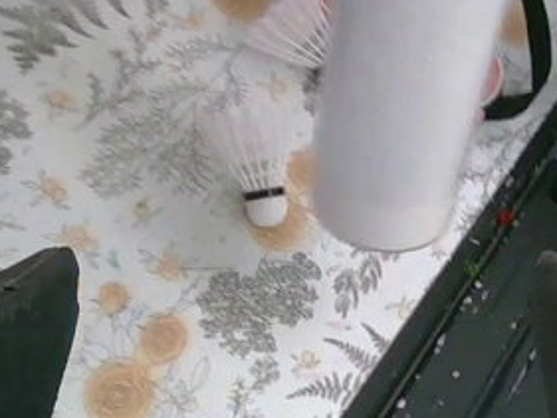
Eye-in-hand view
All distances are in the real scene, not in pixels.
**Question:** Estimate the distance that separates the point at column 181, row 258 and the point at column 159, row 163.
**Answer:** 2.6 inches

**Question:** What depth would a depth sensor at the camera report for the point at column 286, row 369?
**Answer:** 19.2 inches

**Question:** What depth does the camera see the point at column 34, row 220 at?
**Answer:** 18.9 inches

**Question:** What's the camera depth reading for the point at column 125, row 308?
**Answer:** 18.8 inches

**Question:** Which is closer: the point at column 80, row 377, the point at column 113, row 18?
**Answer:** the point at column 80, row 377

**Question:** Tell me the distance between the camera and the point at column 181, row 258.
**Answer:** 19.4 inches

